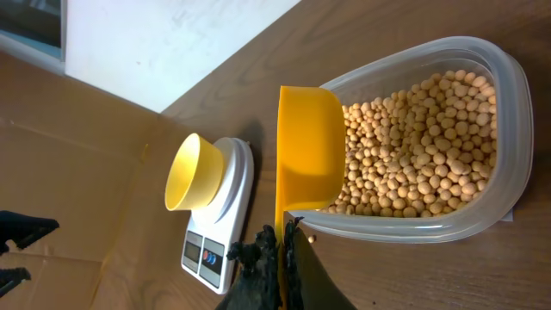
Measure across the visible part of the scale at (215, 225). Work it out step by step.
Real span ≈ 21.5 cm
Edge pixels: (203, 282), (234, 137)
Apparent span = √((234 − 203)² + (282 − 137)²) = 148 px
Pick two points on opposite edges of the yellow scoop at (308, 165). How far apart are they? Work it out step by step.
Real span ≈ 2.6 cm
Edge pixels: (276, 165), (343, 166)
Apparent span = √((343 − 276)² + (166 − 165)²) = 67 px
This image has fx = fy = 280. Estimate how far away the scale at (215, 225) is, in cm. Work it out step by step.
Depth = focal length × real span / apparent span = 280 × 21.5 / 148 = 40.7 cm
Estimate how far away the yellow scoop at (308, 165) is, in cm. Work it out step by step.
Depth = focal length × real span / apparent span = 280 × 2.6 / 67 = 10.9 cm
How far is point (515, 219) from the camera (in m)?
0.17
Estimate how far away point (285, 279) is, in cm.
7.0
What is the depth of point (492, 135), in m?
0.15
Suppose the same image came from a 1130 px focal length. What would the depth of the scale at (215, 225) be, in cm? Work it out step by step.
Depth = focal length × real span / apparent span = 1130 × 21.5 / 148 = 164.2 cm
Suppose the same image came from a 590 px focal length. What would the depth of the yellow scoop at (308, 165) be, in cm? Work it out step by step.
Depth = focal length × real span / apparent span = 590 × 2.6 / 67 = 22.9 cm
